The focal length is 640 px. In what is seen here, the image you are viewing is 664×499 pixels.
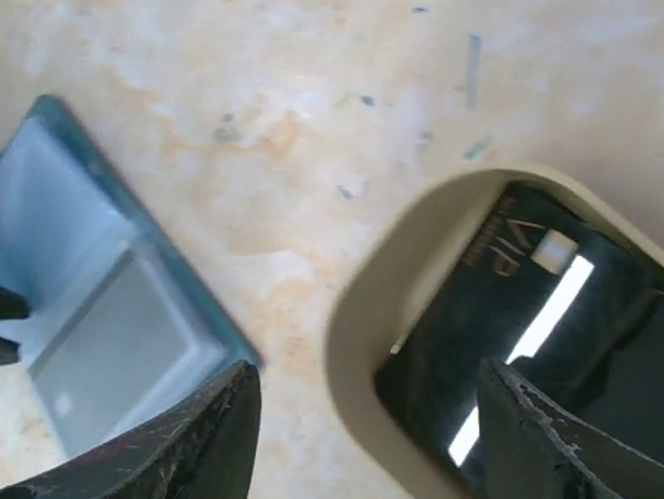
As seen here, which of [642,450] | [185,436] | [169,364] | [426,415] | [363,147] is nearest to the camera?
[185,436]

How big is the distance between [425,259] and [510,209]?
0.104 ft

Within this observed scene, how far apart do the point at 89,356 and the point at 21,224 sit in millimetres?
68

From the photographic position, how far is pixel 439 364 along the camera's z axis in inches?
7.94

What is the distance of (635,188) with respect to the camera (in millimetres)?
195

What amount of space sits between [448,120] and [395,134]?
2.0cm

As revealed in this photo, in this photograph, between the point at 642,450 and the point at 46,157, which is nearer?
the point at 642,450

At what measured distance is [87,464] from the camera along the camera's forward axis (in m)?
0.088

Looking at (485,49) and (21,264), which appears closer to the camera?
(485,49)

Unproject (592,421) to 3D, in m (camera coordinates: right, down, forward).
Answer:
(0.076, 0.050, 0.179)

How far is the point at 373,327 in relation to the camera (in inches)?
8.16

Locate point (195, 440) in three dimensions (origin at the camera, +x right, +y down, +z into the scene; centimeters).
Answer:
(-2.1, 2.9, 9.8)

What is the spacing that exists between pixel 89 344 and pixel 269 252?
0.302 feet

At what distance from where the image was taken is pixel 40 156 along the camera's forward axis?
0.287 metres

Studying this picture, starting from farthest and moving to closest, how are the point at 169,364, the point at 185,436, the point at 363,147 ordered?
the point at 169,364 > the point at 363,147 > the point at 185,436

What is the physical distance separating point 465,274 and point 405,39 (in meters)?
0.087

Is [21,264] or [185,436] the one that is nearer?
[185,436]

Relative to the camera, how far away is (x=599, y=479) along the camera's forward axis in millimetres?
77

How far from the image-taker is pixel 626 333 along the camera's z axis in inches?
6.82

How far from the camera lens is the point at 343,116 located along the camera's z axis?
0.238 metres

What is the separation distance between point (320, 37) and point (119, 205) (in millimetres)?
110

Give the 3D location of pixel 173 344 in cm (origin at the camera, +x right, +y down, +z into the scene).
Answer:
(-6.2, 3.7, 25.6)

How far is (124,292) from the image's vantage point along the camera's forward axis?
27.1cm
